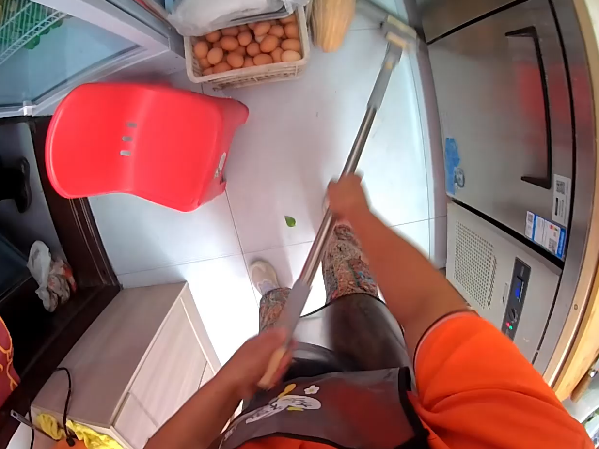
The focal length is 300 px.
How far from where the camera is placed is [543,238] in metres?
0.50

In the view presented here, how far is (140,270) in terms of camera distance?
1.21m

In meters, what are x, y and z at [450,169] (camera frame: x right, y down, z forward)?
(0.520, -0.192, 0.922)

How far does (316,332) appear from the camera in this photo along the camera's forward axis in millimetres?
681

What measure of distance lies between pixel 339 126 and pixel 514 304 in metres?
0.82

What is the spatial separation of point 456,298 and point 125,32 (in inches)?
30.45

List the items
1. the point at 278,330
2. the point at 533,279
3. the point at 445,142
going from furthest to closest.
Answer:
the point at 445,142 → the point at 533,279 → the point at 278,330

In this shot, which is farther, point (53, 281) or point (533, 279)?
point (53, 281)

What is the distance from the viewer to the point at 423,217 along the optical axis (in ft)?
3.81

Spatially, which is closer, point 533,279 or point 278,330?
point 278,330

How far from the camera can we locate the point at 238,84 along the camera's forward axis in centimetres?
89.3

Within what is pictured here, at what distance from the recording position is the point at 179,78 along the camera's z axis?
90.2cm

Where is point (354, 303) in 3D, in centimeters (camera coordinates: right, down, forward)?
(12.4, 17.6, 64.3)

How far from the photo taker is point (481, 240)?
31.19 inches

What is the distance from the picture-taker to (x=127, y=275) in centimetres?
121.3

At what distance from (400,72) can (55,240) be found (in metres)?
1.58

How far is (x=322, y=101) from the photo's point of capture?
1.00 m

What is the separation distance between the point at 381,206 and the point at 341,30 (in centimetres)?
70.0

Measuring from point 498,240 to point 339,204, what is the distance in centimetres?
52.4

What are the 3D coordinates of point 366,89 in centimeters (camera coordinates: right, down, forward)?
(23.9, -48.0, 96.6)

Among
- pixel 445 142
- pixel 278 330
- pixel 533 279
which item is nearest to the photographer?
pixel 278 330

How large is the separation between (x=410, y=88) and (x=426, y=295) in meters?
0.95
